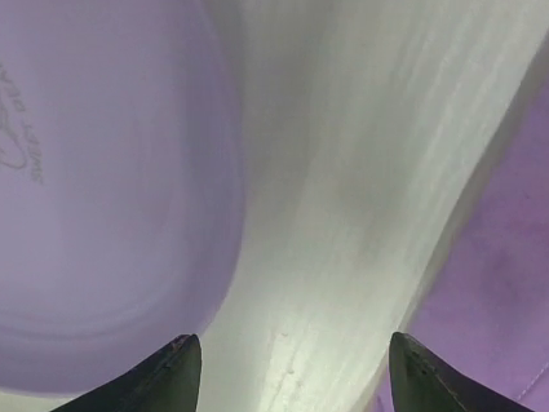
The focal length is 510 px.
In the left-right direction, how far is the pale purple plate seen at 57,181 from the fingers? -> left by 3.2 inches
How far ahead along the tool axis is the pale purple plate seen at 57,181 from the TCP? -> 2.1 inches
